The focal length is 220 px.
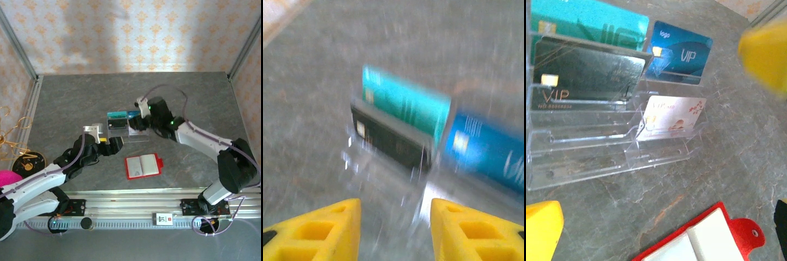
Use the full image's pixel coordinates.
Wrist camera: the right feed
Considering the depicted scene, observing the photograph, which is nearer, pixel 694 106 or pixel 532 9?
pixel 532 9

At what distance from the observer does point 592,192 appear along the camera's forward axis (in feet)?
0.70

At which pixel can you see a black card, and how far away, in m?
(584, 74), 0.169 m

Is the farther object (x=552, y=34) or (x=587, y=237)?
(x=587, y=237)

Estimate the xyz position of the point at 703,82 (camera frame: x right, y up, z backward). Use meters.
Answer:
(0.088, 0.091, -0.410)

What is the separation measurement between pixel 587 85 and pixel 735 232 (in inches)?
10.44

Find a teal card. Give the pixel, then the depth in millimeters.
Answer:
[589,21], 166 millimeters

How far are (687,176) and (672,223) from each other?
65 mm

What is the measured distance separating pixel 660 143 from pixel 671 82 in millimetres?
87

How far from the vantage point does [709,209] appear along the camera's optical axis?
0.28 meters

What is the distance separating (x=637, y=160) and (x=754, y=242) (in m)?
0.19

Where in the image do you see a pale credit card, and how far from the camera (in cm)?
[669, 115], 25.0 cm

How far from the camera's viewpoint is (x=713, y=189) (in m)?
0.31

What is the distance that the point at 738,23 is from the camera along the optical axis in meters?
0.67

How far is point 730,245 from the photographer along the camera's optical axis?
0.881 ft

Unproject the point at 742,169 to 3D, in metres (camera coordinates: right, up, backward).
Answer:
(0.146, -0.066, -0.364)

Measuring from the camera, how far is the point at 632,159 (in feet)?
0.83

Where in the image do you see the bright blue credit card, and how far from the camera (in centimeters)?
[678,54], 22.5 centimeters

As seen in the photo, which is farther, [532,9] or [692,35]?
[692,35]

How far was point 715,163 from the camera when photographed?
333 mm

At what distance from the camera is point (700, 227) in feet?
0.82
